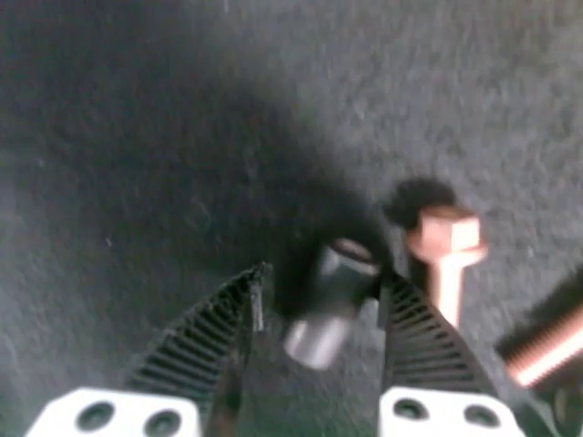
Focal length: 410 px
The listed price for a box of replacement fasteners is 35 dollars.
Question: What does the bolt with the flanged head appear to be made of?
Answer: Copper-coloured metal

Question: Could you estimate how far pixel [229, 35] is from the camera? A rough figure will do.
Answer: 118 millimetres

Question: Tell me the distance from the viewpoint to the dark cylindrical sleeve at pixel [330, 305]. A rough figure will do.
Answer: 125 millimetres

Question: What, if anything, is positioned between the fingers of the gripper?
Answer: A small dark cylindrical object is positioned between the gripper's fingers.

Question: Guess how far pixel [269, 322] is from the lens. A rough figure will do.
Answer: 144 millimetres

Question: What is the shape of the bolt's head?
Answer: The bolt's head is hexagonal, with a round flange beneath it.

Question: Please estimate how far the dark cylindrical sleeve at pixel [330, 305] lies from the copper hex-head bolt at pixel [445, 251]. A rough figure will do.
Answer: 37 millimetres

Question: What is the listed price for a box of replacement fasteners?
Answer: 35 dollars

